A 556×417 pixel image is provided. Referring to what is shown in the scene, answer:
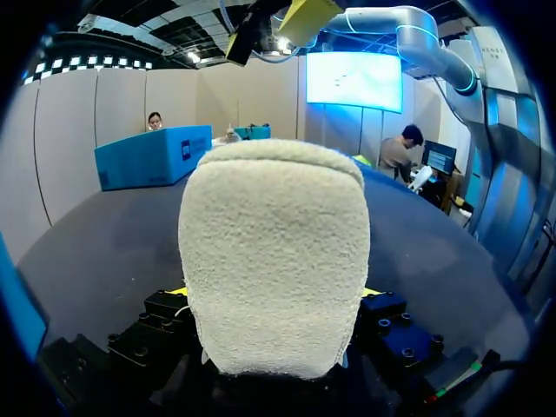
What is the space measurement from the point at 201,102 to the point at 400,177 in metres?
2.74

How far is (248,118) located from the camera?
218.5 centimetres

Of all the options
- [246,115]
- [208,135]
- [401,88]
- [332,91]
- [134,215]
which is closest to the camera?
[134,215]

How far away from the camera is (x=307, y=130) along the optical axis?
2111mm

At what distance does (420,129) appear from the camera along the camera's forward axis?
1.77 m

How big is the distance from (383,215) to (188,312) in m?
0.31

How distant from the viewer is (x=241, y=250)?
42 mm

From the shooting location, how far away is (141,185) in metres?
0.39

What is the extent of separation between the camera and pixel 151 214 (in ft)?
0.87

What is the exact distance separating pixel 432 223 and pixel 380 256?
0.19 metres

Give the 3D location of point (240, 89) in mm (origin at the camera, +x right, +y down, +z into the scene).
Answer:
(-484, -1644, 2026)

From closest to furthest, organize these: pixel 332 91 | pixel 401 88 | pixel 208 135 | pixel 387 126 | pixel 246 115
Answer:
1. pixel 208 135
2. pixel 401 88
3. pixel 332 91
4. pixel 387 126
5. pixel 246 115

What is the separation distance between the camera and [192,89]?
2.05 m

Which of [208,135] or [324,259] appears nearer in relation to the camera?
[324,259]

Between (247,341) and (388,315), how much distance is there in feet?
0.20

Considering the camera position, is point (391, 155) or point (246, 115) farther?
point (246, 115)

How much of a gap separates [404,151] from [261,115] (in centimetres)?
174.4

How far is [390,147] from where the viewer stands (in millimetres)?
1500

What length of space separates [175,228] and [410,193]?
21.07 inches

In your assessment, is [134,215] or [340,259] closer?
[340,259]

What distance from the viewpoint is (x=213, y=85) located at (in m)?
2.04

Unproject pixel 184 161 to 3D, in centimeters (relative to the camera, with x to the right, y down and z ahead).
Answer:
(-25.5, -14.4, 45.2)

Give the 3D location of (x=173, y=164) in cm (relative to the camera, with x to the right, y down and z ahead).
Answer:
(-25.2, -11.8, 38.9)
